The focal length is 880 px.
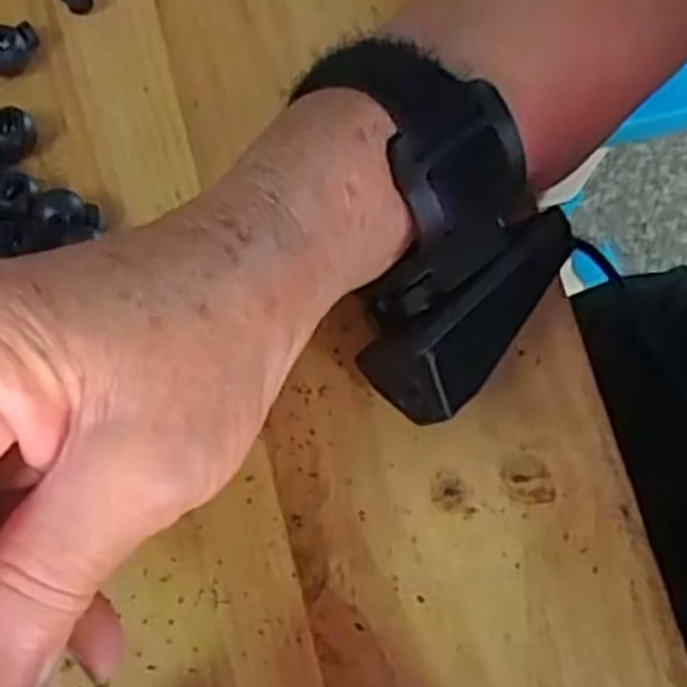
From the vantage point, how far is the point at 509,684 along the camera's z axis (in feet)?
0.84

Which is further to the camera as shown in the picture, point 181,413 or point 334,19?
point 334,19

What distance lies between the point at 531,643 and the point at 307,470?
0.277 ft

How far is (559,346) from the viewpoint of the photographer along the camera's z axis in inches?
11.45

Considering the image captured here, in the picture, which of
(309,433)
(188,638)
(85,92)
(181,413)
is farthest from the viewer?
(85,92)

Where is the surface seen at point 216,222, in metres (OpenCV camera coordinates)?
(-0.026, -0.024, 0.181)

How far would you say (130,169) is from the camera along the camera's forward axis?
0.978 ft

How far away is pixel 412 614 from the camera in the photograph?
25.8 cm

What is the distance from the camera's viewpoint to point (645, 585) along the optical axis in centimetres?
26.8

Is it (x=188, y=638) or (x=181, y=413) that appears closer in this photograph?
(x=181, y=413)

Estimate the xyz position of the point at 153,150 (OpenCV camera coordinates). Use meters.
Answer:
(-0.065, -0.064, 0.302)

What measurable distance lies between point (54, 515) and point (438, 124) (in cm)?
12.8

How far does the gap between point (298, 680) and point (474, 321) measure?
115 millimetres

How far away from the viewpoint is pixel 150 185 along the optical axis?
296 mm

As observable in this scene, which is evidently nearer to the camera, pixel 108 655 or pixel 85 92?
pixel 108 655

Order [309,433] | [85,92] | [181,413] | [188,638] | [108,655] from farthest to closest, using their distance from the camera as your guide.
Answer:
[85,92], [309,433], [188,638], [108,655], [181,413]

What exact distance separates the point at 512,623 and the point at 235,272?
0.493 feet

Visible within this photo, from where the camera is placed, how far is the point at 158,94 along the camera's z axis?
310mm

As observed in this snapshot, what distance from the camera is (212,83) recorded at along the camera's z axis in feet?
1.03

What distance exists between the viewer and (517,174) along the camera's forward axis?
244 mm

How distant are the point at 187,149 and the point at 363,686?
0.19 m

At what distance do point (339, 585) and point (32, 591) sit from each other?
0.12 m

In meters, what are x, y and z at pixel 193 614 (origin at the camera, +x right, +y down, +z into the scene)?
(-0.045, 0.081, 0.249)
